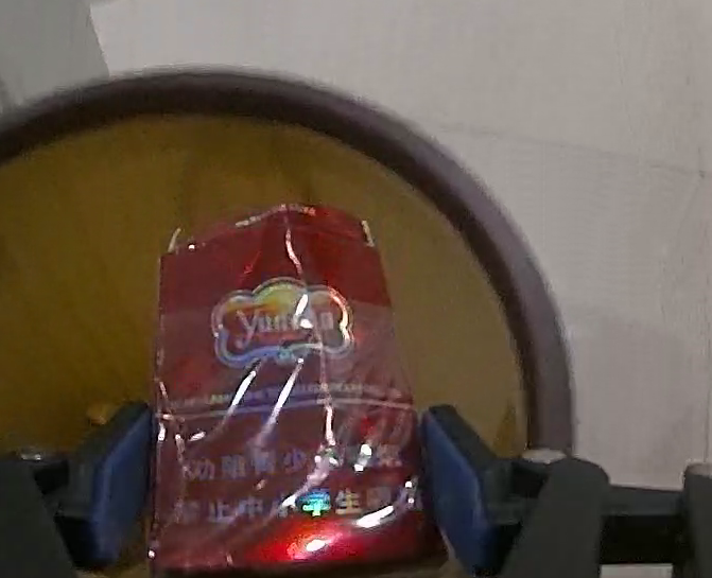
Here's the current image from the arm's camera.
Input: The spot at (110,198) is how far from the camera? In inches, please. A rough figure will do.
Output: 12 inches.
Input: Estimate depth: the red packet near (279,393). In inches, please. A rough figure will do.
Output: 5 inches.
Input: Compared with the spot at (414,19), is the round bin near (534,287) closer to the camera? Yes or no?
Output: Yes.
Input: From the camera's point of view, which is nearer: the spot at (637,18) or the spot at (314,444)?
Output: The spot at (314,444).
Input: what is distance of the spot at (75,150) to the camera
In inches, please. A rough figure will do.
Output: 11 inches.
